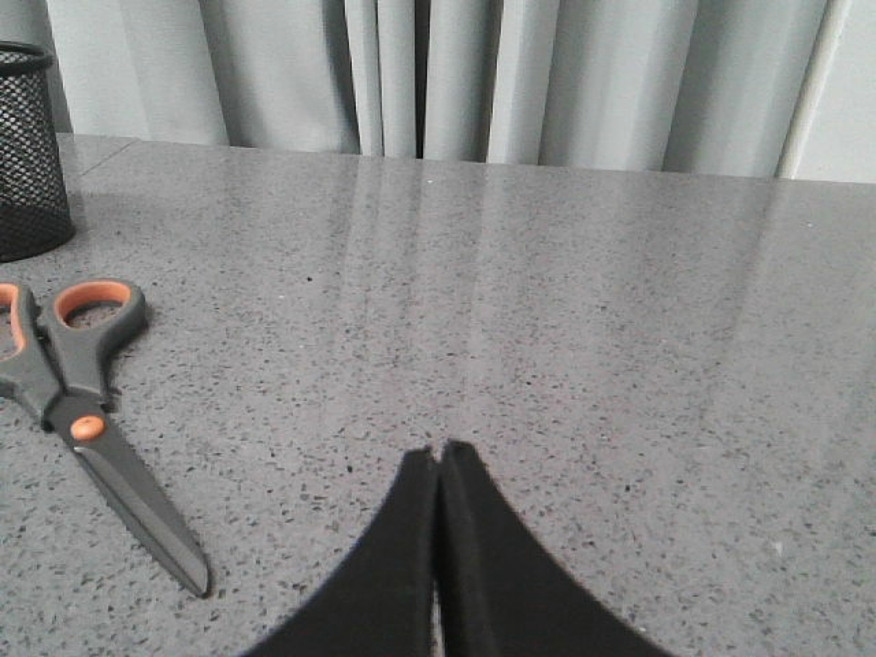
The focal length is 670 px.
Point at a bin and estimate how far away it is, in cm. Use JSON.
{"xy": [26, 149], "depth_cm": 34.1}
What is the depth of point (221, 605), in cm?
17.6
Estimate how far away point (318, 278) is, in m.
0.355
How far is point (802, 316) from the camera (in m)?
0.352
